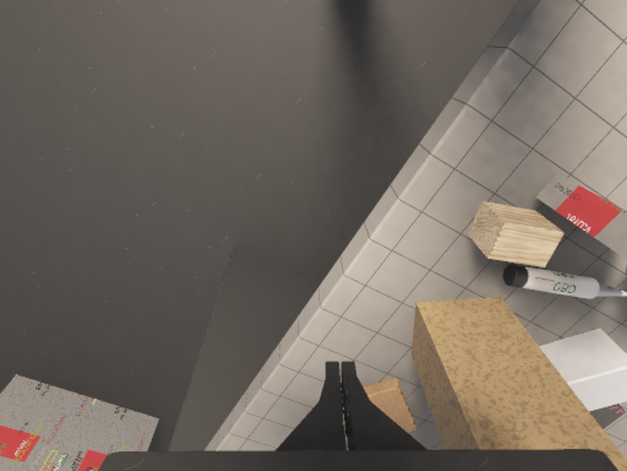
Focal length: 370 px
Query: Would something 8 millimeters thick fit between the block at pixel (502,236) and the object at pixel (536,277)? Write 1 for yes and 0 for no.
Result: 1
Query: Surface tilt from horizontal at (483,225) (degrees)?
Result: 90
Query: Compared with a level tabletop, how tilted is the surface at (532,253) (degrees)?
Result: 0
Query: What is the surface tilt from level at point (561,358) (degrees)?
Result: 90
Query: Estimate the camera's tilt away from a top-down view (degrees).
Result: 28
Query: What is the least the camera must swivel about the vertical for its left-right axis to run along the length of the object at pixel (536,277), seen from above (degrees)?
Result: 12
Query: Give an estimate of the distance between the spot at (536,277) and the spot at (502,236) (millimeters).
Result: 67
